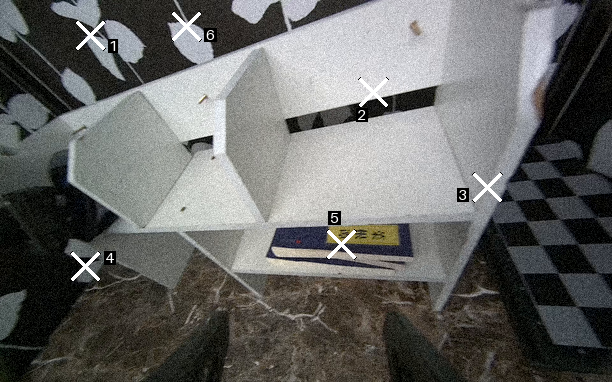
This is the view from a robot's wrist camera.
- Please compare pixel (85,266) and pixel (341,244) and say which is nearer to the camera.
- Looks like pixel (341,244).
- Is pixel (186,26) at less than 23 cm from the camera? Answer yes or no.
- no
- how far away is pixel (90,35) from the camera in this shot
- It's about 47.7 cm away.
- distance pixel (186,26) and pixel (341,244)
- Estimated: 50.6 cm.
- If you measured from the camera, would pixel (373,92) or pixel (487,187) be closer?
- Pixel (487,187) is nearer.
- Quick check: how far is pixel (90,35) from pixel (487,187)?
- Roughly 75.9 cm.
